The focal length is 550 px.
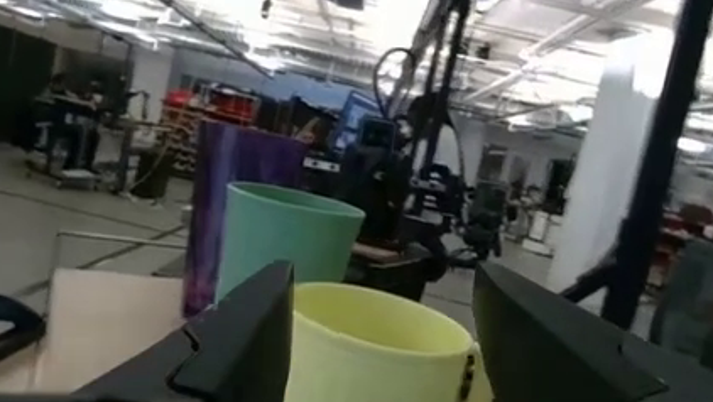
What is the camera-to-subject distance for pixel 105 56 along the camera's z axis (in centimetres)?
551.0

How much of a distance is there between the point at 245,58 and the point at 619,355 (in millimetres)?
5927

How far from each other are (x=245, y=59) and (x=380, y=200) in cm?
537.9

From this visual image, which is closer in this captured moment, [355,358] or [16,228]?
[355,358]

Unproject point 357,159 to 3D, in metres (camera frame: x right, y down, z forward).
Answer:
(0.001, -0.050, 0.657)

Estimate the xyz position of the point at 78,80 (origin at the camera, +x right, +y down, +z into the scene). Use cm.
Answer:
(-281.3, -122.2, 542.0)

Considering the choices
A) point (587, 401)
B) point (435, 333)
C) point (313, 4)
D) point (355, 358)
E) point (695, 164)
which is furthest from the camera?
point (313, 4)

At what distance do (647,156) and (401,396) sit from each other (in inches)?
26.35

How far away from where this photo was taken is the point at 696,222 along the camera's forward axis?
4974 millimetres

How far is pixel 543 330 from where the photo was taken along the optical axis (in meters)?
0.08

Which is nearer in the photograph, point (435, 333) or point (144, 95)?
point (435, 333)

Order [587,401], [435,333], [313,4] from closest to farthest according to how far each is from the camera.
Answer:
[587,401] → [435,333] → [313,4]

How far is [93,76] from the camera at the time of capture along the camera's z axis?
5.46m

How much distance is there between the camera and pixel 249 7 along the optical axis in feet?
18.31

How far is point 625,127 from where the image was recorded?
16.323 feet

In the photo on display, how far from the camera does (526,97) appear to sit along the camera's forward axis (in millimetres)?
5515

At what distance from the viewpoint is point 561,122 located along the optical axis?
17.869 feet

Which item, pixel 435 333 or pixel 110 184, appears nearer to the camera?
pixel 435 333

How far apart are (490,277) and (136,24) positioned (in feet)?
20.12

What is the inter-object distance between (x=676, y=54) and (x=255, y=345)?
0.82 metres

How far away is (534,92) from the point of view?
18.033 feet

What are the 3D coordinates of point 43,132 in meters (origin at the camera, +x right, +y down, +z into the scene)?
(-3.147, -0.687, 5.370)

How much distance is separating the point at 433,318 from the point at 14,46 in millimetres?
6114
